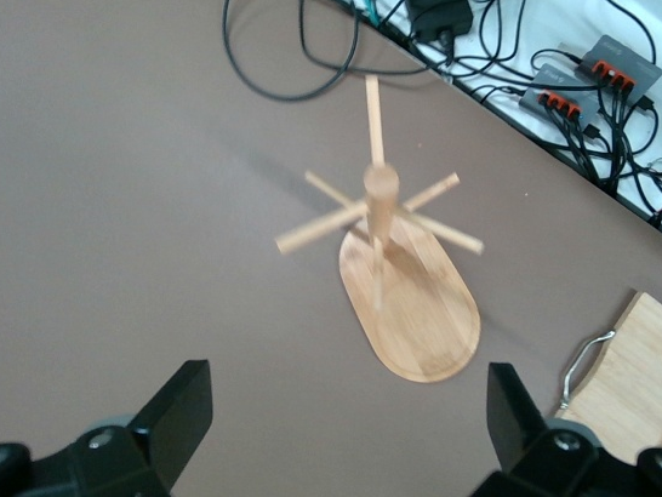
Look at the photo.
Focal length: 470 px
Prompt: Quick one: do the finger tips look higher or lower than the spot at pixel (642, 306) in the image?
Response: The finger tips are lower in the image.

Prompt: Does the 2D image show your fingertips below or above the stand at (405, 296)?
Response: In the 2D image, the fingertips are below the stand at (405, 296).

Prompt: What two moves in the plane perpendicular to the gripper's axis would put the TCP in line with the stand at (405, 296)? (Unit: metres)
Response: It's 0.043 m right and 0.079 m down in the gripper's frame.

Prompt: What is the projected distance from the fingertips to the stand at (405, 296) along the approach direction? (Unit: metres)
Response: Roughly 0.413 m.

